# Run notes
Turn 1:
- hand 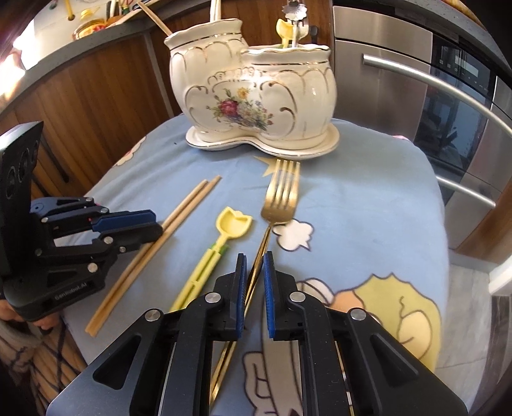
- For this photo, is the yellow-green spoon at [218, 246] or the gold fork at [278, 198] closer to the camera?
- The closer one is the yellow-green spoon.
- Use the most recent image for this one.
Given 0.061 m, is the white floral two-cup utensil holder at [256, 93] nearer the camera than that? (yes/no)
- No
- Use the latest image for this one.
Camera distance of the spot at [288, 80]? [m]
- Approximately 0.125 m.
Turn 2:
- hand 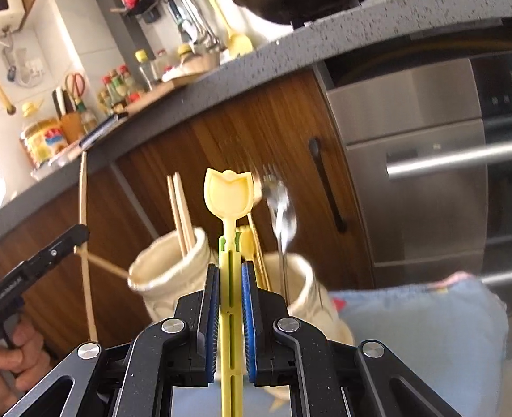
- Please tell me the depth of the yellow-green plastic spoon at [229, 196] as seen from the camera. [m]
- The camera is 0.129 m from the yellow-green plastic spoon at [229, 196].
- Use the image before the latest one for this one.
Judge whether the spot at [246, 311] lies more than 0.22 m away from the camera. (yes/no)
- No
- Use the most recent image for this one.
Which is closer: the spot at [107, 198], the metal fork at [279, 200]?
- The metal fork at [279, 200] is nearer the lens.
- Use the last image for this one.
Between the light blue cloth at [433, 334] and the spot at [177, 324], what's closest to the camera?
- The spot at [177, 324] is closer.
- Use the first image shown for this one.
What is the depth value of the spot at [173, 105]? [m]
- Around 0.507 m.
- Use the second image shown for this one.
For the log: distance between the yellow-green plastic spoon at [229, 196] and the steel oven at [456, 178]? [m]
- I'd say 0.334 m.
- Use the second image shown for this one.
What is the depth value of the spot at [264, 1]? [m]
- I'd estimate 0.422 m.
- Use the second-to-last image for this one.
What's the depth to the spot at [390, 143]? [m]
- Depth: 0.205 m.
